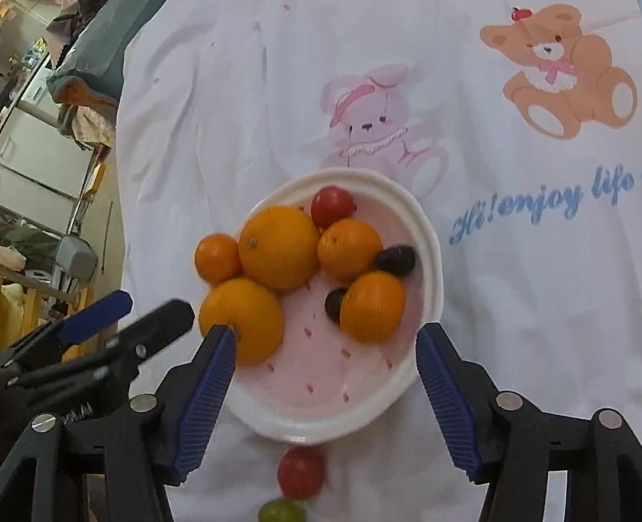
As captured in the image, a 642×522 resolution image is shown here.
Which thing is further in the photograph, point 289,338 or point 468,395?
point 289,338

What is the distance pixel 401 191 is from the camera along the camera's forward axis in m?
0.232

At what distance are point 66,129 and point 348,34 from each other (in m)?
0.764

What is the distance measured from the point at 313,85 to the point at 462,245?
0.752 ft

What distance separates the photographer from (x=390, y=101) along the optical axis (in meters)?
0.278

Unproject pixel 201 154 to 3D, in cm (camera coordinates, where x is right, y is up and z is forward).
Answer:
(-13.6, 11.9, 38.8)

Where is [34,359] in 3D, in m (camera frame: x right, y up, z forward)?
(-0.168, -0.061, 0.161)

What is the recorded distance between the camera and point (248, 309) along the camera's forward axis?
9.63 inches

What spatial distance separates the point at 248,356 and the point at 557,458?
0.216 metres

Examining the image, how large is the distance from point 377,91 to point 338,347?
21.2cm

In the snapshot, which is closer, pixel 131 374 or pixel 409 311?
pixel 131 374

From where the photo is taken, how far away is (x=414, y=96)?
26.6 centimetres

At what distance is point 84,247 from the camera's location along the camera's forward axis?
1.681 metres

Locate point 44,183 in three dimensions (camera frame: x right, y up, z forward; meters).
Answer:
(-1.857, 0.483, 1.894)

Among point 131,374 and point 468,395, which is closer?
point 468,395

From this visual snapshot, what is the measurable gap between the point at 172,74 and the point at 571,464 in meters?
0.576

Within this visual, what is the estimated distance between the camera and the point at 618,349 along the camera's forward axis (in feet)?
0.474

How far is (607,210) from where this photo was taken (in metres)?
0.165

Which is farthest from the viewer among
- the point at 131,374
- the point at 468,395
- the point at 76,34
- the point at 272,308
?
the point at 76,34

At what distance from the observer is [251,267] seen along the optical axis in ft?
0.846

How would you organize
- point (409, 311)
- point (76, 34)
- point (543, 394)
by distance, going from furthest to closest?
1. point (76, 34)
2. point (409, 311)
3. point (543, 394)

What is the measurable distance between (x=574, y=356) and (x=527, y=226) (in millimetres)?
78

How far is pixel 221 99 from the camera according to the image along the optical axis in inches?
16.04
